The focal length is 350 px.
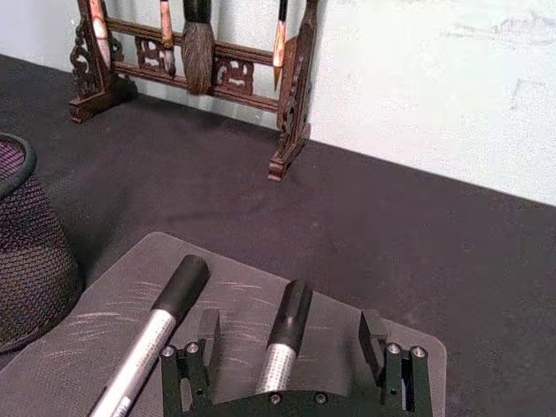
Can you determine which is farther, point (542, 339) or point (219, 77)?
point (219, 77)

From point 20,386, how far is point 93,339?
39 mm

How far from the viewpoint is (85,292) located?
229mm

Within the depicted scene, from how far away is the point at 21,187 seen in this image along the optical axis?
170 millimetres

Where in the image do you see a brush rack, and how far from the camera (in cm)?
(294, 95), 31.9 cm

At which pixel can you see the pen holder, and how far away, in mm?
(19, 253), 176 mm

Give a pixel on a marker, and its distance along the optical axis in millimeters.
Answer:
[276,359], 188 millimeters

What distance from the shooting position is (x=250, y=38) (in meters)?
0.383

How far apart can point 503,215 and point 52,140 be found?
1.544ft

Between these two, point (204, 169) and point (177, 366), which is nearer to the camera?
point (177, 366)

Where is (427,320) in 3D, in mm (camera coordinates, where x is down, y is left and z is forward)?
(76, -102, 238)

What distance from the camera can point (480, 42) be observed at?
12.01 inches

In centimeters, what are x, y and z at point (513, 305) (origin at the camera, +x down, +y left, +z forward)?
(7.1, -17.2, 25.4)

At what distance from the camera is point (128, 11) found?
0.428 metres

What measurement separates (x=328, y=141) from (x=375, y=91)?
0.079 meters

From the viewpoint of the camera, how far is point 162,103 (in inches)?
18.29

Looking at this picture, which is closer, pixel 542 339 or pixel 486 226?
pixel 542 339

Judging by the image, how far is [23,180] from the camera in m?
0.164

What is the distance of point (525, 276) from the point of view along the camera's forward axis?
0.277m

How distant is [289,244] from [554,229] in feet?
0.837

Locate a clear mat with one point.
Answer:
(237,298)
